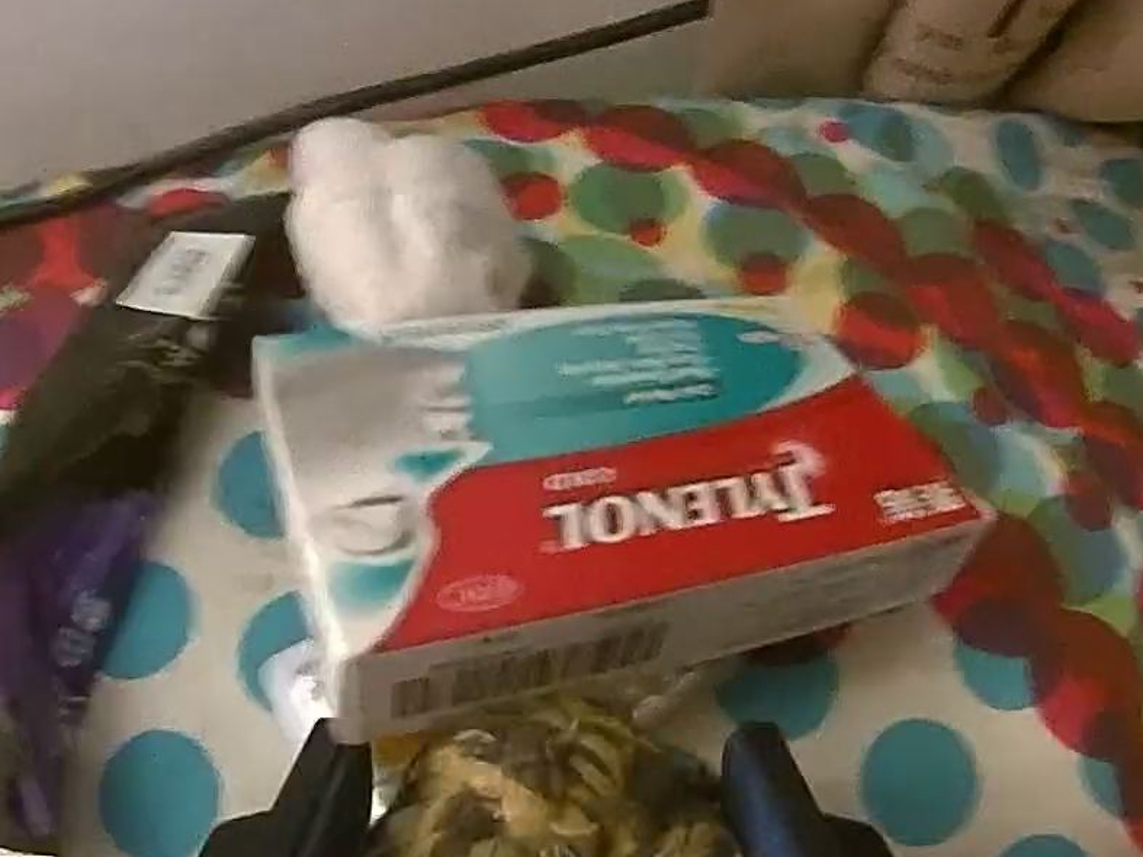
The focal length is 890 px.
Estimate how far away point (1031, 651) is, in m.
0.157
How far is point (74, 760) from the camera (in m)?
0.142
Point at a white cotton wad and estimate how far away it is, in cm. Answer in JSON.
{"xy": [400, 225], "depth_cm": 15.8}
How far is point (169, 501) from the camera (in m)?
0.168
